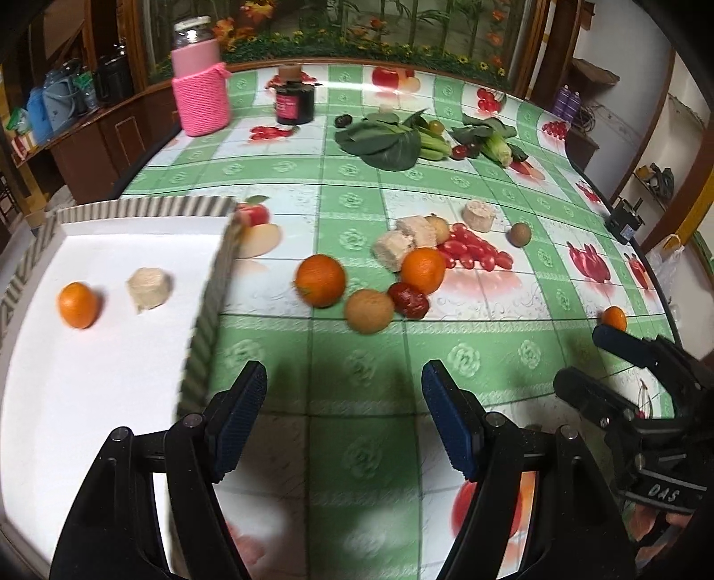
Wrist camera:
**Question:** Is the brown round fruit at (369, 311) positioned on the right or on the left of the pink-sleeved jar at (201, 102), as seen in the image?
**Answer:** Right.

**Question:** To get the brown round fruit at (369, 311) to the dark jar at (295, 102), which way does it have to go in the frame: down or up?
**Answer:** Up.

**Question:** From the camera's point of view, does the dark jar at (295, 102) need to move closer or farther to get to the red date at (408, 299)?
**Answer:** Closer.

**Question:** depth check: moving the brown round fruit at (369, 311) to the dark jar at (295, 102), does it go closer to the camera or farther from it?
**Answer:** Farther.

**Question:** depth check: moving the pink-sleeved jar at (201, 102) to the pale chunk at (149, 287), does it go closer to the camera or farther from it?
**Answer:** Closer.

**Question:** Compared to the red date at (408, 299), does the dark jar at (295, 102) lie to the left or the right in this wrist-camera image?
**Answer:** Left.

